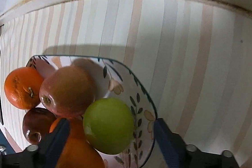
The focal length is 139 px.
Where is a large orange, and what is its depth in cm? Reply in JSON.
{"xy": [79, 164], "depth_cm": 11.2}
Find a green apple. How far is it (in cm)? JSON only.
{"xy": [109, 125], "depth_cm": 11.8}
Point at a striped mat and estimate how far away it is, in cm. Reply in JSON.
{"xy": [190, 66], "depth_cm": 12.5}
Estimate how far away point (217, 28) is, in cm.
10.4
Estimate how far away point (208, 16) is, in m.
0.106
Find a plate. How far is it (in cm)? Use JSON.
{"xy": [145, 93], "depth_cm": 12.2}
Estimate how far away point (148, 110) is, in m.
0.128
